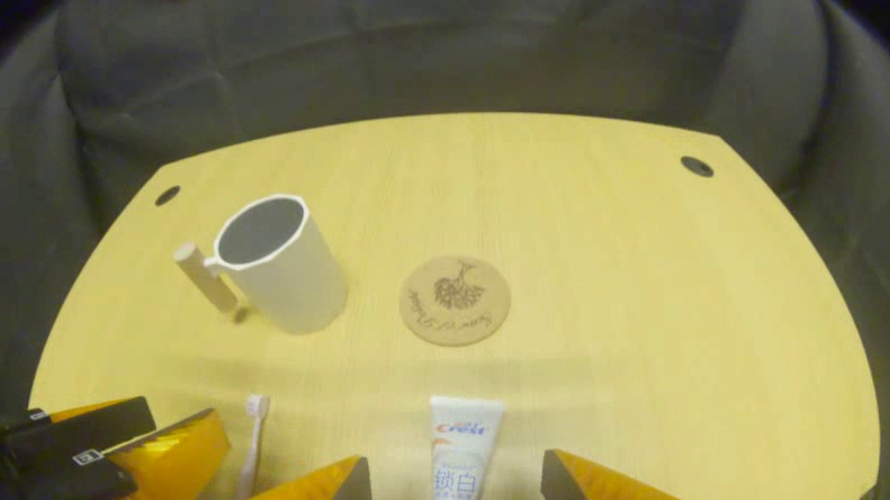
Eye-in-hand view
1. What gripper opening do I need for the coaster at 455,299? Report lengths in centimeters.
approx. 9.0 cm
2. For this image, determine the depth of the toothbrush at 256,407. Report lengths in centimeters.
approx. 23.6 cm
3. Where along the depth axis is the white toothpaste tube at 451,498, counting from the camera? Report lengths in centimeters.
approx. 18.0 cm
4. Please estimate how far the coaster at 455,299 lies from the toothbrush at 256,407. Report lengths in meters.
approx. 0.187 m
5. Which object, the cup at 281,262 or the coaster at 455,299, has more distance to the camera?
the coaster
